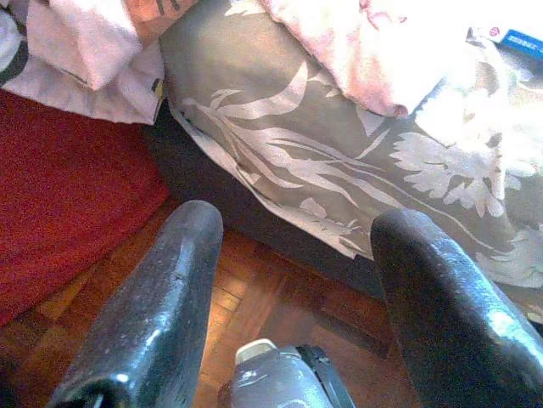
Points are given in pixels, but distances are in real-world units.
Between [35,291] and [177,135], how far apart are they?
34.3cm

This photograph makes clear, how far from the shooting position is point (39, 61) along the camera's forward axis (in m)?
0.30

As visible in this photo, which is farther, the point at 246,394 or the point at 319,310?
the point at 319,310

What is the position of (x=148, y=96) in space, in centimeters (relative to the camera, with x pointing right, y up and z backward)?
(-12.3, 10.4, -33.3)

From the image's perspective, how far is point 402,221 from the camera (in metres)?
0.09

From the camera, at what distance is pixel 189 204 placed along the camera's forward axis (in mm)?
99

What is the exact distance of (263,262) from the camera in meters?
0.61

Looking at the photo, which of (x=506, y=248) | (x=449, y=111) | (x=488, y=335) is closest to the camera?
(x=488, y=335)

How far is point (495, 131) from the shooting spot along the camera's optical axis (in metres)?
0.24

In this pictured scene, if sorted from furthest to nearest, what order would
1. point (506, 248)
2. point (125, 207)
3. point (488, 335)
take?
1. point (125, 207)
2. point (506, 248)
3. point (488, 335)

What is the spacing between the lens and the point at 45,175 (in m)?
0.43

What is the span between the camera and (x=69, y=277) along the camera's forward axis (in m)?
0.56

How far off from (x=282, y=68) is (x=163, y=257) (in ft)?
0.77

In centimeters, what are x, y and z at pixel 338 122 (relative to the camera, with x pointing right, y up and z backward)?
(5.2, 6.5, -27.6)

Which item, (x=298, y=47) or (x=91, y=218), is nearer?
(x=298, y=47)

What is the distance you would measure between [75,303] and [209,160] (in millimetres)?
363

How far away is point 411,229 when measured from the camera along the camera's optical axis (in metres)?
0.08

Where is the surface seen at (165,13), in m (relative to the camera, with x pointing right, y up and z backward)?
(-0.080, 0.141, -0.253)

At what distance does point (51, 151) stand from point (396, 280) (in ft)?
1.52

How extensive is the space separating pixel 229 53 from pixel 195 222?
0.23 metres

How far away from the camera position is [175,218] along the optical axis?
8.7 centimetres

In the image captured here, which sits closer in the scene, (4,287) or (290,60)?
(290,60)

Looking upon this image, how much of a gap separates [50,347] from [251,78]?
0.54 m
